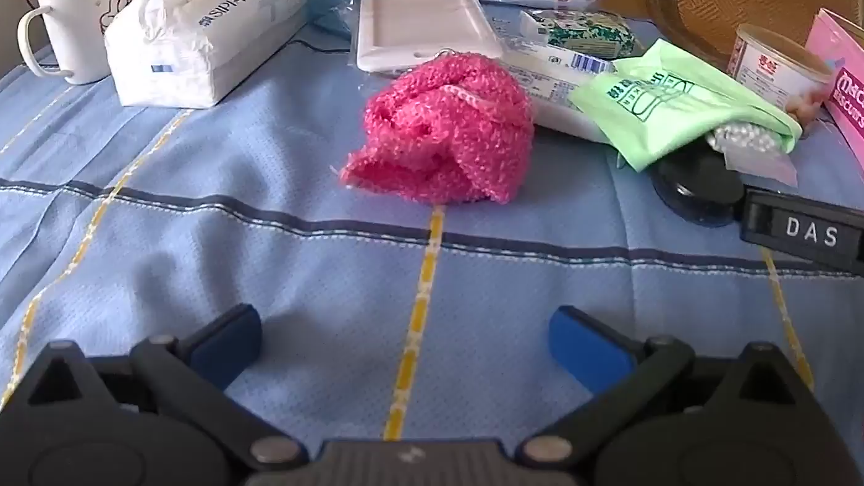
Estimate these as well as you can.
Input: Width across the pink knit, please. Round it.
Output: A gripper closing on the pink knit needs an opening of about 7 cm.
